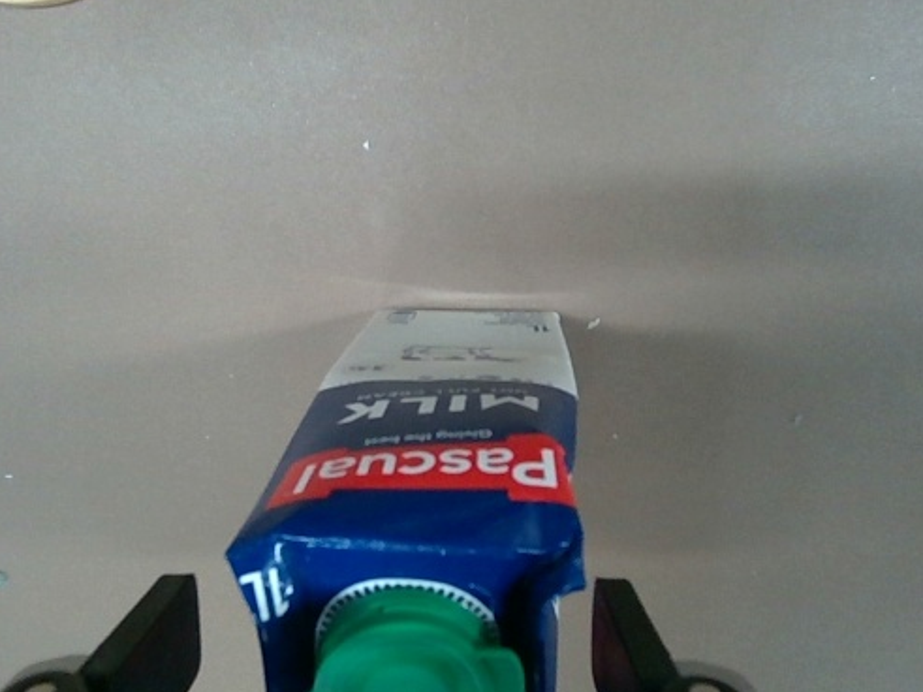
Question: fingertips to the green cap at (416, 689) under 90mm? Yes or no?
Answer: Yes.

